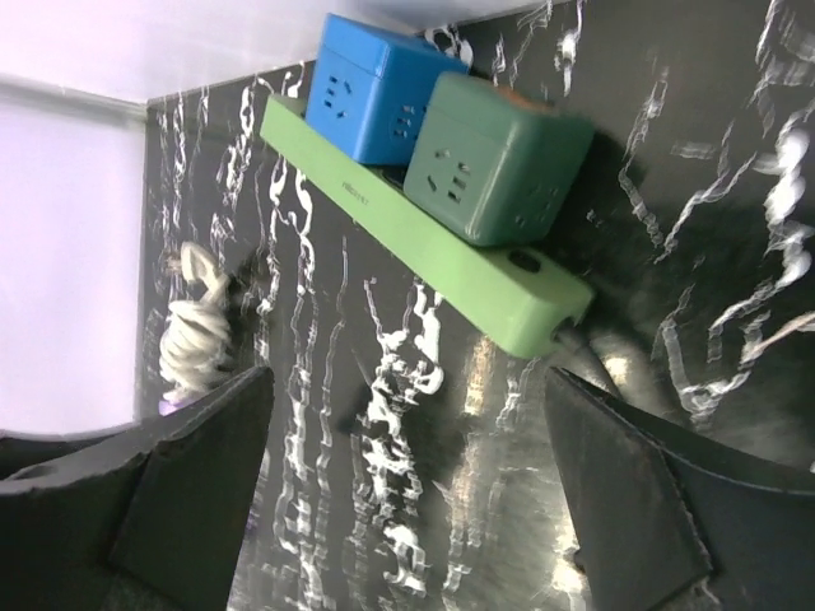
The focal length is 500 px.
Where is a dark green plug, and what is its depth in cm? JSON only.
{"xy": [497, 159], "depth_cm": 19.8}
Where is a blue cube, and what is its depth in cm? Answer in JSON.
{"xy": [375, 75], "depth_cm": 23.9}
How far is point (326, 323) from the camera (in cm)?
37.6
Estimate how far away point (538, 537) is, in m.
0.256
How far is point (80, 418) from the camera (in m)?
0.702
